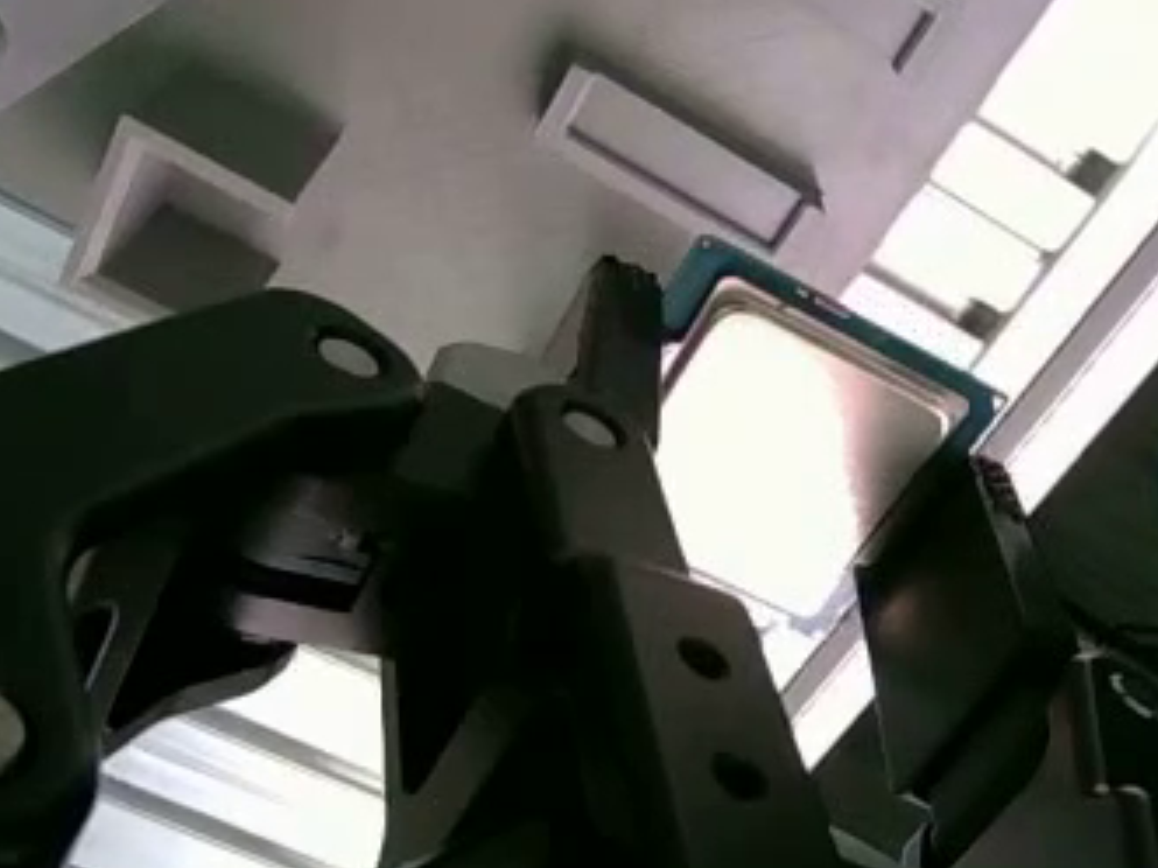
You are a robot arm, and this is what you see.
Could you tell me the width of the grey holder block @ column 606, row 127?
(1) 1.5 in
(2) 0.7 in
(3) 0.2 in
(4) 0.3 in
2
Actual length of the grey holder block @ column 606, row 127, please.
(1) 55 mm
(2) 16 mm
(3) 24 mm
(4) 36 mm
1
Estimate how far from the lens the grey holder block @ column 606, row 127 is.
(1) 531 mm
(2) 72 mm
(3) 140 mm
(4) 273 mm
4
